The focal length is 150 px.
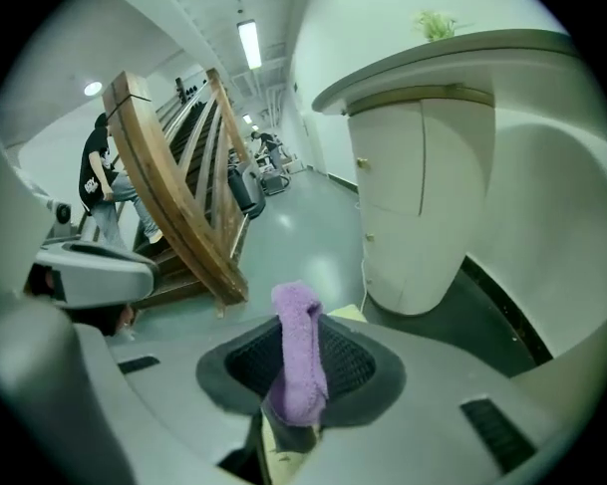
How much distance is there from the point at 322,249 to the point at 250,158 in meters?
2.164

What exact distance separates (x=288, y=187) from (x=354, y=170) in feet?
4.911

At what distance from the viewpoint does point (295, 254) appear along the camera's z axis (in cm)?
109.8

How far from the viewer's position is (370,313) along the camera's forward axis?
59.6cm

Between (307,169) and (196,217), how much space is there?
3547 millimetres

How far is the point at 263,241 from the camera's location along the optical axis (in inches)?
53.91

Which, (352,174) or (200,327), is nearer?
(200,327)

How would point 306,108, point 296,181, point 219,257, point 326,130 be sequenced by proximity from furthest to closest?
point 296,181 > point 306,108 > point 326,130 > point 219,257

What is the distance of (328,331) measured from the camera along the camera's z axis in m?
0.082

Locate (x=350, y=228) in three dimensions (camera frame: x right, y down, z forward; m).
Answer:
(0.366, -0.109, 1.146)

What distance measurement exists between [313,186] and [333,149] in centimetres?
65.7

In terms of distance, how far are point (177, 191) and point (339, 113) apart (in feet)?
2.221

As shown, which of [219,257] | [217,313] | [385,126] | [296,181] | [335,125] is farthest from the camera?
[296,181]

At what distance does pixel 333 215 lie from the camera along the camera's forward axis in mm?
1402

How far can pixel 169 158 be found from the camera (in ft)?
1.557

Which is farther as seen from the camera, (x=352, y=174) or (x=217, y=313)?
(x=352, y=174)

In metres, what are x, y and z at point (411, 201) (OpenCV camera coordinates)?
(0.228, -0.086, 0.275)

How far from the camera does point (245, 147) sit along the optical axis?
2167 millimetres

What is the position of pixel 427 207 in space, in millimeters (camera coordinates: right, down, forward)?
(257, -72, 259)

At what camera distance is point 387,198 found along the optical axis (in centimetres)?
31.6

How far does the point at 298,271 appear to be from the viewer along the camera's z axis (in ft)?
3.121

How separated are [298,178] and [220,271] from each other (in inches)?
111.99

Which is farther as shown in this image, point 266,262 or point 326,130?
point 326,130
